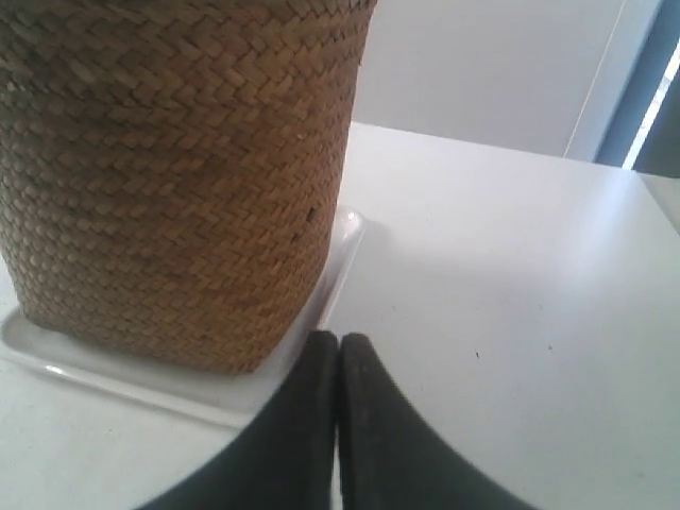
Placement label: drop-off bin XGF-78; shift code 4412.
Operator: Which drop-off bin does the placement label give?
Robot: Bin XGF-78
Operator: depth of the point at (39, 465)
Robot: 26.7 cm
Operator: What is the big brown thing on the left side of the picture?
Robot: It is a woven basket.
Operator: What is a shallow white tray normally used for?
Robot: It is normally used for holding or carrying things.
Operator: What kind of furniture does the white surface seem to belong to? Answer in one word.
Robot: Table
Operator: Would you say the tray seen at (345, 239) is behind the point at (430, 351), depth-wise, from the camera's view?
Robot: Yes
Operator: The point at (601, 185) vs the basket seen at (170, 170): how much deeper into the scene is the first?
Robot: 41.1 cm
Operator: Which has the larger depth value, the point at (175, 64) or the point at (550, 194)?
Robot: The point at (550, 194)
